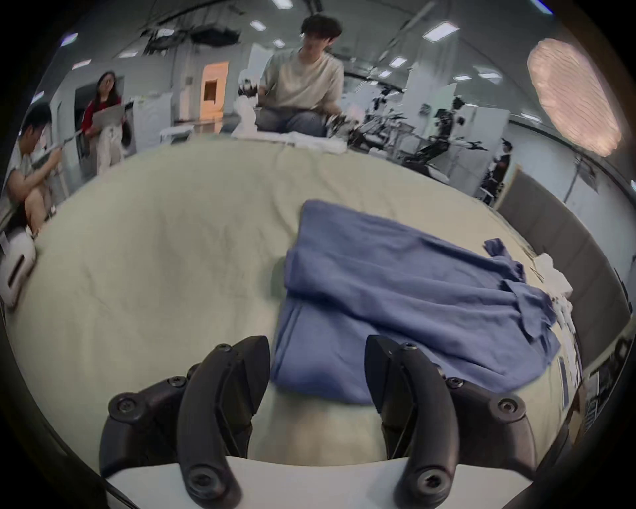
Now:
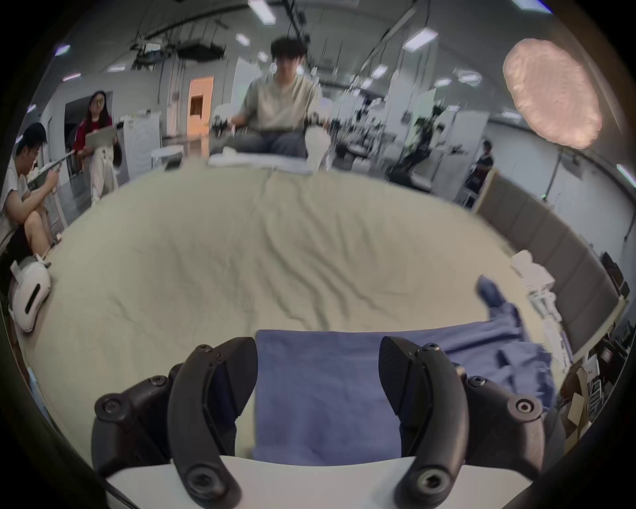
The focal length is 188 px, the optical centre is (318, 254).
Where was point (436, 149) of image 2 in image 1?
[455, 143]
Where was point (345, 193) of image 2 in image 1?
[366, 171]
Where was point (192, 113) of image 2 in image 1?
[205, 98]
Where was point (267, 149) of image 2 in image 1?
[281, 127]
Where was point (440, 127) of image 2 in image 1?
[460, 121]
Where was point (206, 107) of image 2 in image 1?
[220, 92]
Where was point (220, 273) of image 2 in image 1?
[210, 243]
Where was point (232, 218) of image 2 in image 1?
[236, 185]
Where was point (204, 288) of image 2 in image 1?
[188, 260]
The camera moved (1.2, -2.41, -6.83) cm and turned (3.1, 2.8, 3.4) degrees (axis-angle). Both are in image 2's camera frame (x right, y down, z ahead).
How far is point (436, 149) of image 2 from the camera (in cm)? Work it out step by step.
Same point in image 1: (455, 143)
Lens distortion: too large to triangulate
Depth by eye ≈ 199.2 cm
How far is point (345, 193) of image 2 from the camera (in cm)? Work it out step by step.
Same point in image 1: (366, 171)
Lens distortion: too large to triangulate
Depth by eye ≈ 62.8 cm
